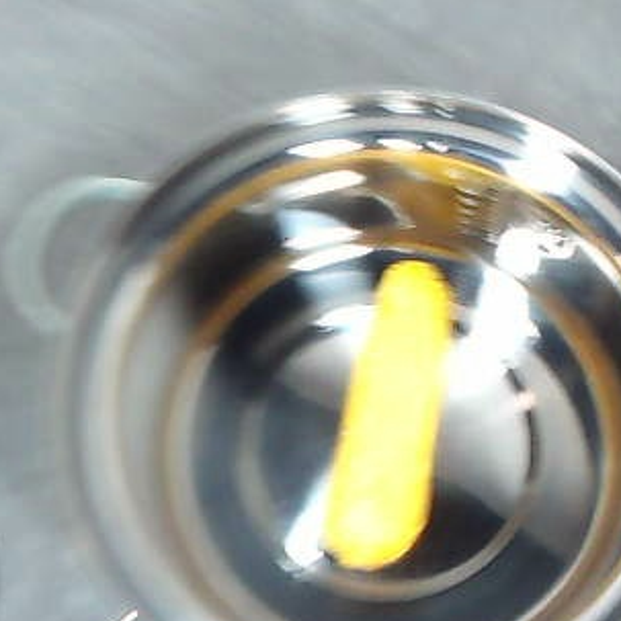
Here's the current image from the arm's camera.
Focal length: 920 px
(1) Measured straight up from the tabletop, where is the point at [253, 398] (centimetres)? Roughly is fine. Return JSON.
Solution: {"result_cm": 3}
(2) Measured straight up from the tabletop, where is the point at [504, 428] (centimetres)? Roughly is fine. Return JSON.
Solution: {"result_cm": 3}
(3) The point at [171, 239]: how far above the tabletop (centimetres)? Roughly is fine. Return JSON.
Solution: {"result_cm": 13}
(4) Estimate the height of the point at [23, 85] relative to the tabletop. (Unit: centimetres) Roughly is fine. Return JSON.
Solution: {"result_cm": 0}
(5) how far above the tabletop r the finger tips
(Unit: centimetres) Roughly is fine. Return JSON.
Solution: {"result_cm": 31}
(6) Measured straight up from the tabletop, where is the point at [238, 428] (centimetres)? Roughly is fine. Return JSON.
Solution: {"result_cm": 3}
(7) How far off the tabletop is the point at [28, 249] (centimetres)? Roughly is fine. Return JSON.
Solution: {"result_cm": 0}
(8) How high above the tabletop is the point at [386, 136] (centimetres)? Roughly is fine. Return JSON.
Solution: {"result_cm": 13}
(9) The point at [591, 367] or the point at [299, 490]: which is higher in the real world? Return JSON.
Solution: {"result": "point at [591, 367]"}
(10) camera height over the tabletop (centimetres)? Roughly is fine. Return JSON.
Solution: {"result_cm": 45}
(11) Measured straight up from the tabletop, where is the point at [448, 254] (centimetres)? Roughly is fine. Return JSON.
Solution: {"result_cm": 7}
